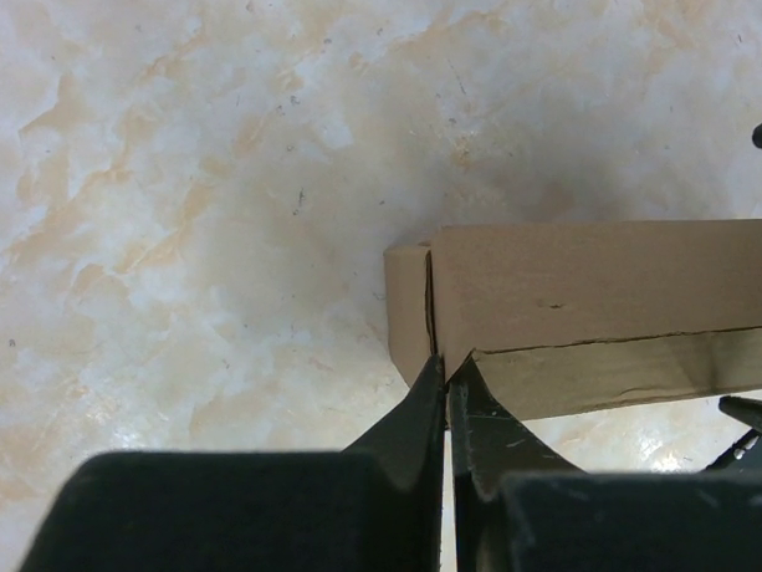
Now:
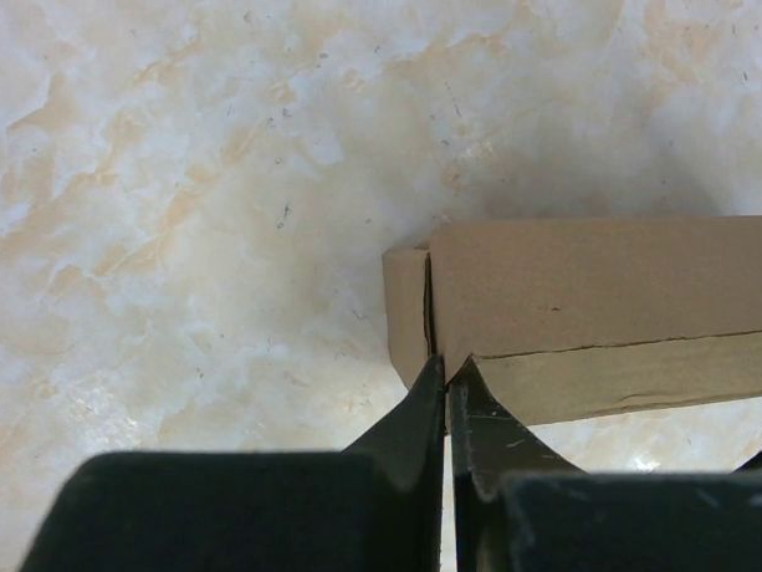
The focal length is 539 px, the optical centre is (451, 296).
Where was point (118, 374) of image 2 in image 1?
[146, 370]
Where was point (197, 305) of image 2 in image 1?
[219, 296]
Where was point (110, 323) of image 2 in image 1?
[134, 320]
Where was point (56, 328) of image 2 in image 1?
[81, 328]
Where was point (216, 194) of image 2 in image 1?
[231, 185]
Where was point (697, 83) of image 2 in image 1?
[694, 48]
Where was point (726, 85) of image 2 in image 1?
[721, 48]
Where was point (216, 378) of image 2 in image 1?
[243, 368]
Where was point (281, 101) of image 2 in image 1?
[289, 88]
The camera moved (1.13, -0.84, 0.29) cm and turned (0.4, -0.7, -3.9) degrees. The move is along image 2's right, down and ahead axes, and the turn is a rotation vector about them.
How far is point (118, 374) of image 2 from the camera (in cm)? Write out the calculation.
Match in image 1: (146, 370)
Lens distortion: small
With the camera's turn undone = (146, 370) rotated by (-0.4, 0.7, 3.9) degrees = (150, 353)
Disparity in x = 150 - 118 = 32 px
Pixels from centre = 150 - 451 = -301 px
Depth = (focal length * move right - pixels from centre * move ahead) / disparity = (539 * 1.13 - (-301) * 0.29) / 32 = (609.07 - (-87.29)) / 32 = 696.36 / 32 = 21.8 cm
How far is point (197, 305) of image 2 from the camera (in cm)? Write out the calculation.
Match in image 1: (219, 296)
Lens distortion: small
With the camera's turn undone = (219, 296) rotated by (-0.4, 0.7, 3.9) degrees = (227, 284)
Disparity in x = 227 - 197 = 30 px
Pixels from centre = 227 - 451 = -224 px
Depth = (focal length * move right - pixels from centre * move ahead) / disparity = (539 * 1.13 - (-224) * 0.29) / 30 = (609.07 - (-64.96)) / 30 = 674.03 / 30 = 22.5 cm
